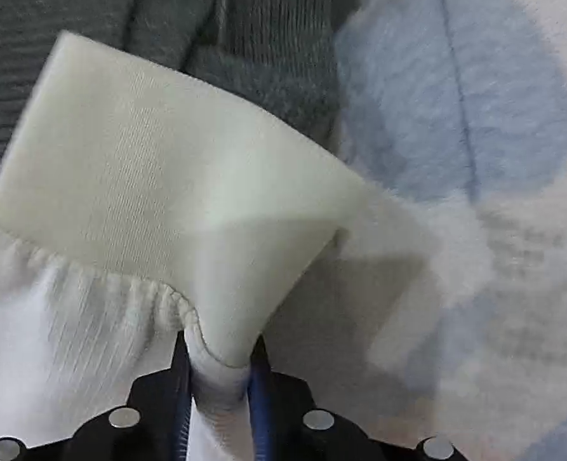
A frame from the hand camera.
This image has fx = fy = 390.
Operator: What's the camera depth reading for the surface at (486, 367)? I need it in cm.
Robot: About 16.3 cm from the camera.
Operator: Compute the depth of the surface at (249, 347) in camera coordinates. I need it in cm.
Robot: 11.8 cm.
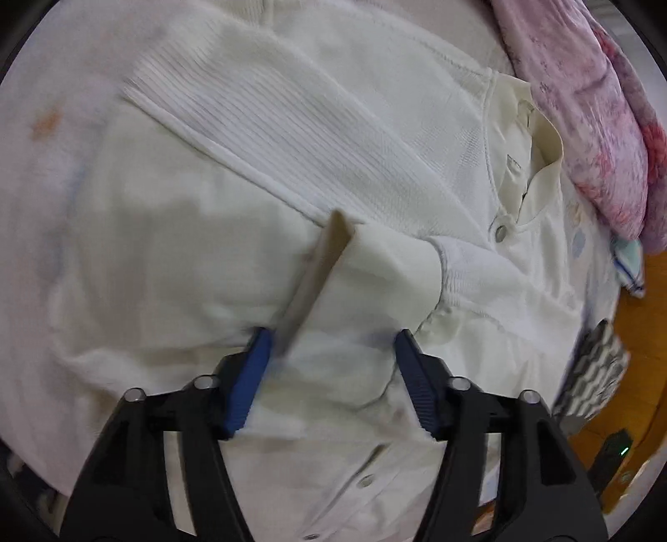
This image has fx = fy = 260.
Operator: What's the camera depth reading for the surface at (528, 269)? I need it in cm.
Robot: About 22.3 cm from the camera.
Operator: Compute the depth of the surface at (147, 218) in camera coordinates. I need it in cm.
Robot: 10.1 cm.
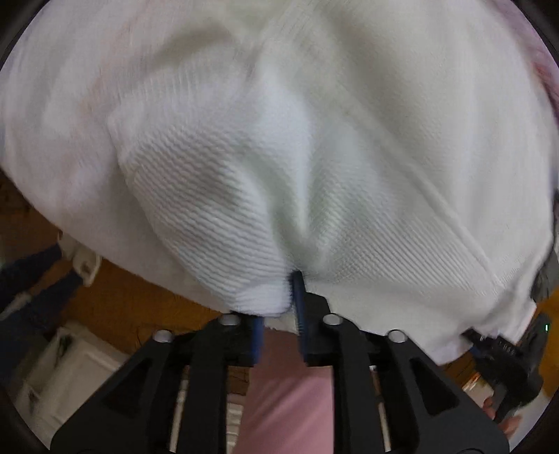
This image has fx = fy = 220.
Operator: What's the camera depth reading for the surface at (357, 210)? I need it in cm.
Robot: About 10.4 cm from the camera.
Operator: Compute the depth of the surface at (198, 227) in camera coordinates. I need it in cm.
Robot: 8.1 cm.
